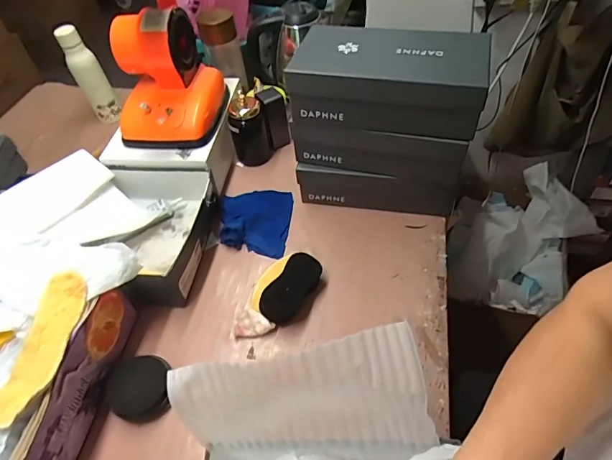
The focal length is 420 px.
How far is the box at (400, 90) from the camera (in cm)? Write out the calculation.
Opposite edges: (284, 74), (489, 85)
Physical span ≈ 33.3 cm
Span in pixels = √((489 - 284)² + (85 - 74)²) = 205 px
Distance from the camera = focal length · physical span / span in pixels = 420 · 33.3 / 205 = 68.2 cm
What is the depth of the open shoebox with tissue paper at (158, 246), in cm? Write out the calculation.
Opposite edges: (164, 170), (164, 306)
Physical span ≈ 25.3 cm
Span in pixels = 306 - 170 = 136 px
Distance from the camera = focal length · physical span / span in pixels = 420 · 25.3 / 136 = 78.1 cm
